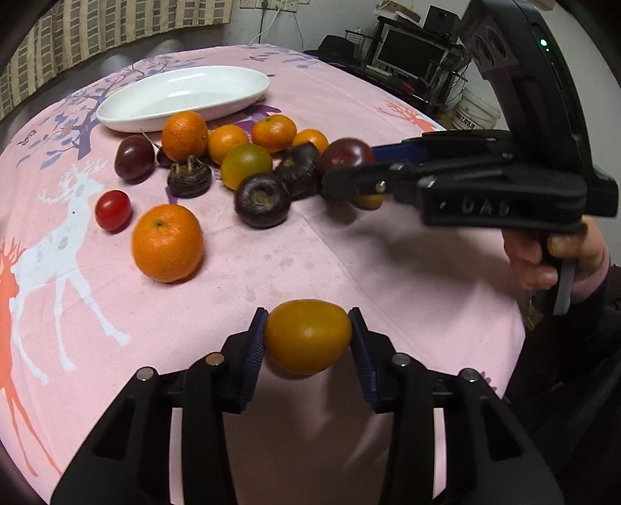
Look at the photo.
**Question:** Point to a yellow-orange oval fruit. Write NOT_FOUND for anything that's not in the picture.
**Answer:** <307, 335>

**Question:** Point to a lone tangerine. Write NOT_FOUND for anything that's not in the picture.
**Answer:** <167, 243>

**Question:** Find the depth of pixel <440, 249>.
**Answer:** 0.180 meters.

